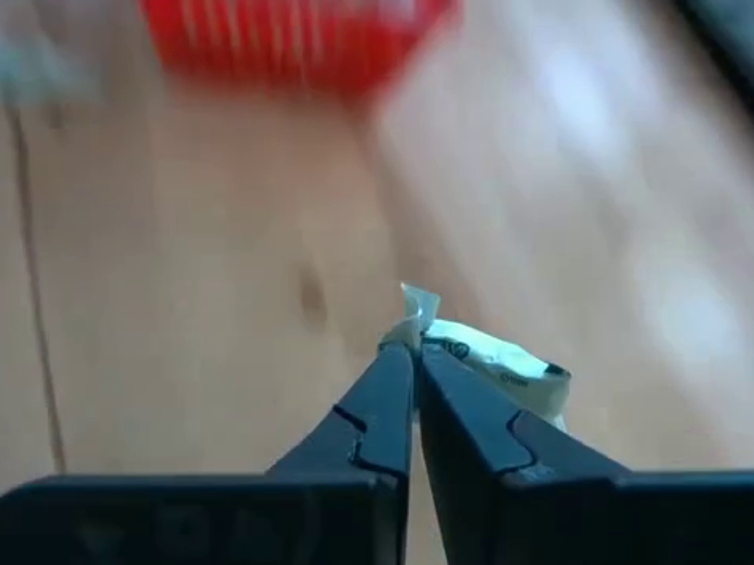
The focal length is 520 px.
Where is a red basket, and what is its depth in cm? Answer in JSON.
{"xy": [326, 46], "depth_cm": 18.5}
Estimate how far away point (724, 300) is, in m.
0.23
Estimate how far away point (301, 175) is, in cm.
20.1
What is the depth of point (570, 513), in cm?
4.6
